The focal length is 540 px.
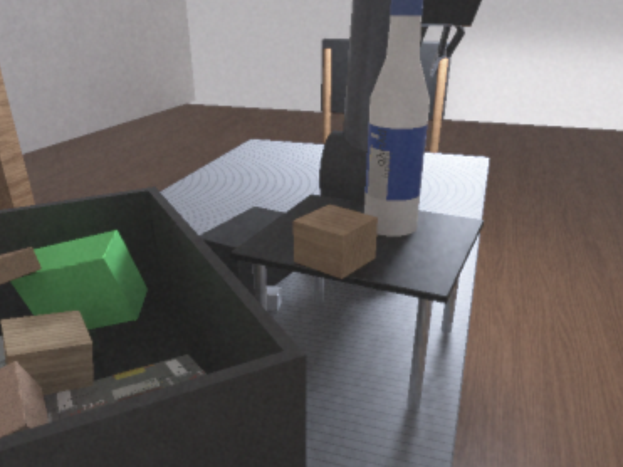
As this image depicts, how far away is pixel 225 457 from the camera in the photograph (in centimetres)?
35.3

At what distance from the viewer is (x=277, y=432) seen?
36.8cm

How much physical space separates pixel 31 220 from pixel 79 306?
0.141m

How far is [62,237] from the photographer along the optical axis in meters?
0.635

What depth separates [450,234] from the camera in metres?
0.600

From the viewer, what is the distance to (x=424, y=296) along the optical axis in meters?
0.482

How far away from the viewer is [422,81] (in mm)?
549

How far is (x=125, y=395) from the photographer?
0.436 metres

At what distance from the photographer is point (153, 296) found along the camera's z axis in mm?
716

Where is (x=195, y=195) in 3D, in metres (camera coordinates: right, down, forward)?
(-0.247, -0.077, 1.165)

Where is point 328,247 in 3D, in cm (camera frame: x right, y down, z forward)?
(1.5, 1.4, 50.2)
